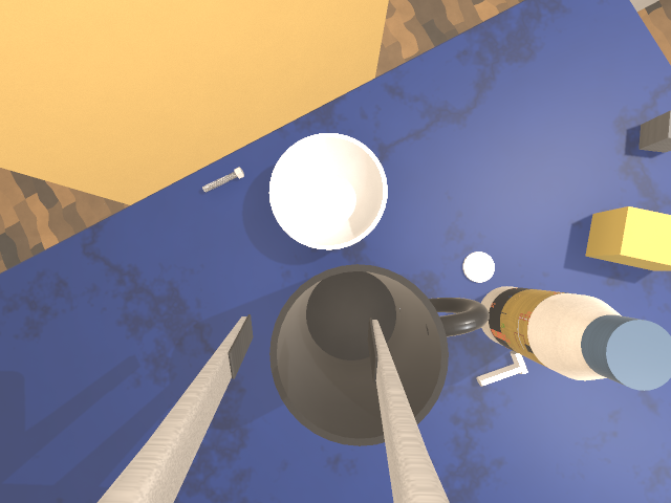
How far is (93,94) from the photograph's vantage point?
1.455ft

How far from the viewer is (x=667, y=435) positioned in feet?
0.701

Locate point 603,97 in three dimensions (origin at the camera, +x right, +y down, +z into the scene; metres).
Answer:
(0.215, -0.123, 0.229)

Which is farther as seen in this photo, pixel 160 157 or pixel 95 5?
pixel 160 157

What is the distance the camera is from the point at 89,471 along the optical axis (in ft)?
0.728

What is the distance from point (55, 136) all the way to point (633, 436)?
814 millimetres

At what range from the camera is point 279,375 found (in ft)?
0.397

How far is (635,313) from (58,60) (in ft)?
2.260

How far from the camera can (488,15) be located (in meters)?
1.144

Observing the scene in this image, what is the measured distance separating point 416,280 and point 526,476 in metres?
0.167

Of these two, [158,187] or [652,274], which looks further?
[158,187]

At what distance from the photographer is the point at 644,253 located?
19.4 cm

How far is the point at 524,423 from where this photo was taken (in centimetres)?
21.6

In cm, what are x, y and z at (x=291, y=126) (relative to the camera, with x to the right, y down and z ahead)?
(-3.6, -10.3, 23.3)

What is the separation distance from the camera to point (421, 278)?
224 millimetres

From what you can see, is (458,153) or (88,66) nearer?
(458,153)

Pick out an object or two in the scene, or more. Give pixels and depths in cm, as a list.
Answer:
- hex key [504,371]: 21.3 cm
- mug [338,349]: 21.9 cm
- block [631,238]: 19.5 cm
- bottle [579,336]: 13.7 cm
- bowl [328,191]: 22.5 cm
- coin [478,266]: 22.2 cm

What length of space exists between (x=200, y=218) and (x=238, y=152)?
0.062 metres
